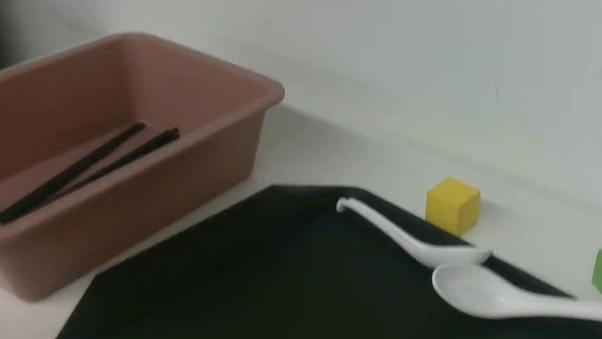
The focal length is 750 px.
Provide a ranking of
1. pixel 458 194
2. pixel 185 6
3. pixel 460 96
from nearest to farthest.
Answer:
pixel 458 194 < pixel 460 96 < pixel 185 6

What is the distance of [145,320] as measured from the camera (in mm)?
571

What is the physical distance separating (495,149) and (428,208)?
0.413 feet

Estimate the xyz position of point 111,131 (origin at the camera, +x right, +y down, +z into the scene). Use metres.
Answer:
(-0.196, -0.039, 0.824)

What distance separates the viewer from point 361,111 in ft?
2.72

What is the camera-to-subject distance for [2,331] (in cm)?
57.4

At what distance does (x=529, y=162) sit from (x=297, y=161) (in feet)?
0.77

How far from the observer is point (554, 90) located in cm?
65.6

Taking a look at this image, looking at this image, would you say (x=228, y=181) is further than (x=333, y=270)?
Yes

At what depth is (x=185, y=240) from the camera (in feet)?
2.03

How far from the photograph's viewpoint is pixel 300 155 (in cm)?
78.1

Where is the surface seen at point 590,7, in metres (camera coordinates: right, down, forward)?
(0.238, -0.134, 0.598)

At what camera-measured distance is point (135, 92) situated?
2.726 feet

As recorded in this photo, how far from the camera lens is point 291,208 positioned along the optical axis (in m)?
0.67

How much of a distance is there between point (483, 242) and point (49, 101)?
17.18 inches

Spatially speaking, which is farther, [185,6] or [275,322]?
[185,6]

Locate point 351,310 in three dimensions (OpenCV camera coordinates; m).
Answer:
(0.038, 0.108, 0.567)

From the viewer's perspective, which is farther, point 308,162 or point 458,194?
point 308,162

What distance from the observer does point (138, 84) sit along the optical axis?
827 millimetres

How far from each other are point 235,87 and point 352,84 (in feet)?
0.48

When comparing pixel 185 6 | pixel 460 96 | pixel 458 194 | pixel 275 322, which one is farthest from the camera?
pixel 185 6

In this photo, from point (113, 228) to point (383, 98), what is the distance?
0.32m

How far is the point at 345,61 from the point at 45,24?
56.3 cm
